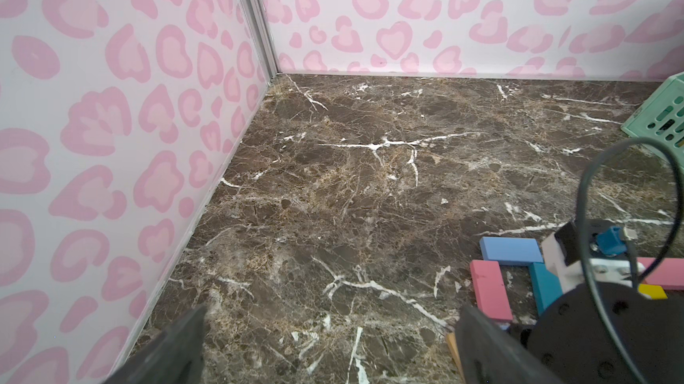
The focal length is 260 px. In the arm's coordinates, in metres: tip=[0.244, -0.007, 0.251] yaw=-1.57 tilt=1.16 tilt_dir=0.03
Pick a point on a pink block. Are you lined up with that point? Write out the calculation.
Pink block: at (492, 302)
Spot straight below the gripper: (346, 376)
Offset right in the picture ≈ 0.164 m
Offset up in the picture ≈ 0.061 m
Picture right, in the arm's axes = (cos(yaw), sin(yaw)) = (cos(-1.57), sin(-1.57)) = (0.001, -1.000)
Picture up, in the arm's axes = (-sin(yaw), cos(yaw)) = (1.000, 0.001)
Move = offset right × picture right + offset up × picture up = 0.164 × (0.001, -1.000) + 0.061 × (1.000, 0.001) = (0.061, -0.164) m
New position = tip + move = (0.244, -0.007) + (0.061, -0.164) = (0.305, -0.171) m
Distance to move = √(0.061² + (-0.164)²) = 0.175 m
Lined up (within 0.02 m)? 0.175 ≥ 0.02, so no
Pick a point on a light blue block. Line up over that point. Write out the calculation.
Light blue block: at (513, 251)
Spot straight below the gripper: (346, 376)
Offset right in the picture ≈ 0.207 m
Offset up in the picture ≈ 0.113 m
Picture right, in the arm's axes = (cos(yaw), sin(yaw)) = (cos(-1.57), sin(-1.57)) = (0.001, -1.000)
Picture up, in the arm's axes = (-sin(yaw), cos(yaw)) = (1.000, 0.001)
Move = offset right × picture right + offset up × picture up = 0.207 × (0.001, -1.000) + 0.113 × (1.000, 0.001) = (0.113, -0.207) m
New position = tip + move = (0.244, -0.007) + (0.113, -0.207) = (0.357, -0.214) m
Distance to move = √(0.113² + (-0.207)²) = 0.236 m
Lined up to begin with (within 0.02 m)? 0.236 ≥ 0.02, so no
